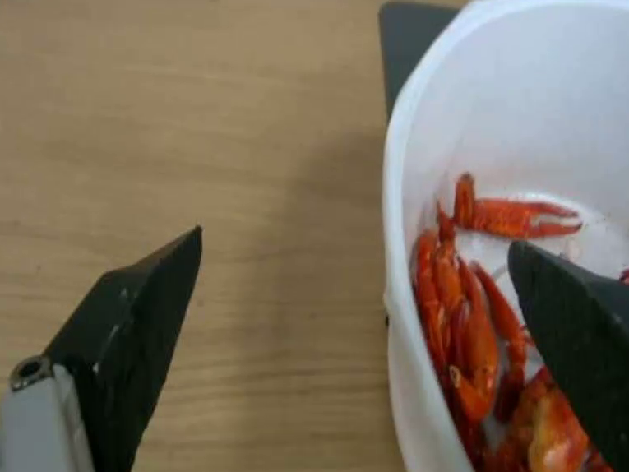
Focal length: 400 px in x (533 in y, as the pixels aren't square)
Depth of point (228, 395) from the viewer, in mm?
Around 194 mm.
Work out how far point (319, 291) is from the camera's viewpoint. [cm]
Around 22 cm.
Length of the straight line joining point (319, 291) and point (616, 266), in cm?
Around 16 cm.
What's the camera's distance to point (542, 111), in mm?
Around 195 mm.
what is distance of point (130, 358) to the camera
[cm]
Around 9 cm.
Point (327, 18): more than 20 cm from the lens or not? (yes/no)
Yes.
